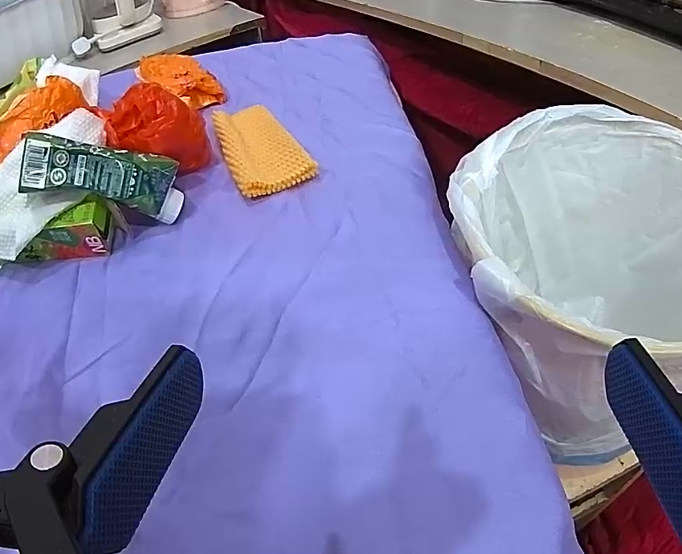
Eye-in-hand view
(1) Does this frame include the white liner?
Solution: Yes
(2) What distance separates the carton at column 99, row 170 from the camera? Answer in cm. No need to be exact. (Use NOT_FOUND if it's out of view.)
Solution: Approx. 32 centimeters
